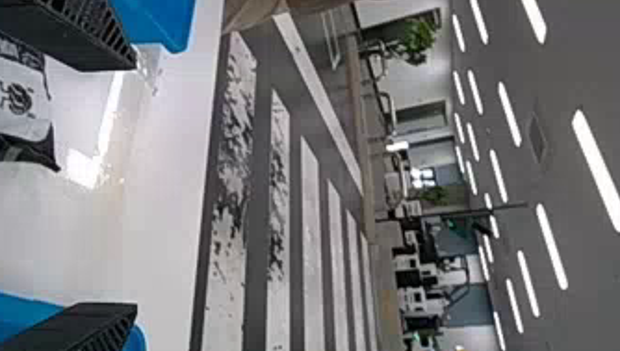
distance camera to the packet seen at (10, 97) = 30 cm
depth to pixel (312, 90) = 490 cm
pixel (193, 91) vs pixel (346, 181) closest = Pixel (193, 91)
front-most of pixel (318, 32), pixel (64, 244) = Pixel (64, 244)
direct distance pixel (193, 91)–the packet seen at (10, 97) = 36 cm
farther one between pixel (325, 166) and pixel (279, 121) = Pixel (325, 166)
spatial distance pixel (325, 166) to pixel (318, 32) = 231 cm
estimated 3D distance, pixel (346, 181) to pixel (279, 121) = 251 cm
